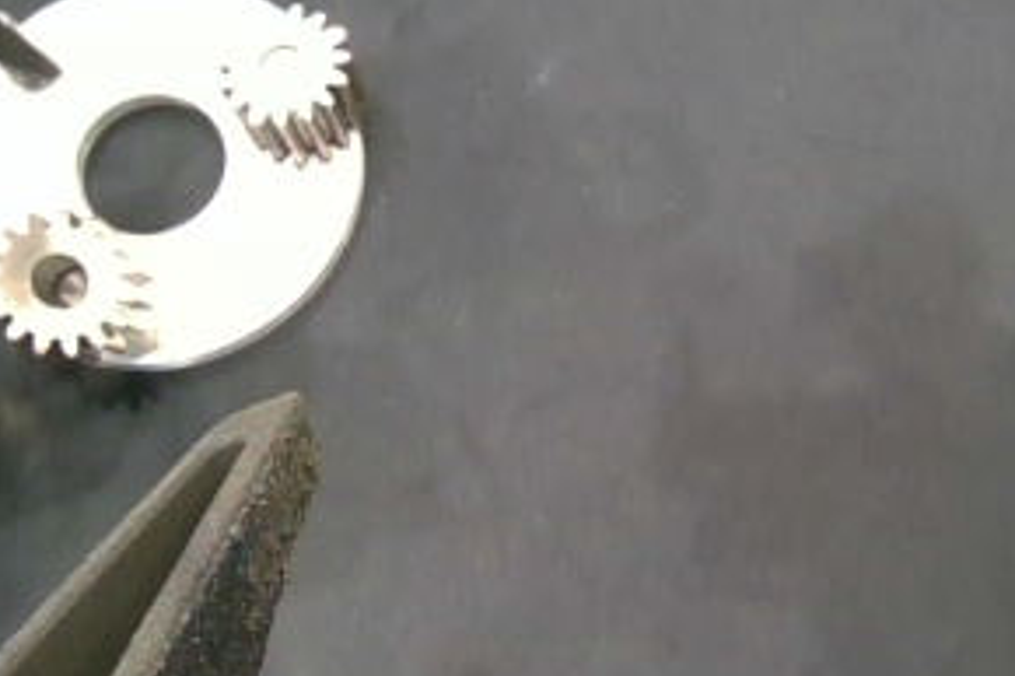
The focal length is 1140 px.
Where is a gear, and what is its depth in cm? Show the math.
Position in the image: (295, 92)
Edges: (252, 136), (346, 52)
Apparent span = sqrt((346 - 252)**2 + (136 - 52)**2) = 126 px
Physical span ~ 4.1 cm
Distance from the camera = focal length * physical span / apparent span = 1140 * 4.1 / 126 = 37.1 cm
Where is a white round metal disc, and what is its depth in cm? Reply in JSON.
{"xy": [138, 40], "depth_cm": 38.2}
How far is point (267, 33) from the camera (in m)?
0.38
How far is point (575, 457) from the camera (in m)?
0.37
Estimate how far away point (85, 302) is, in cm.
36.0
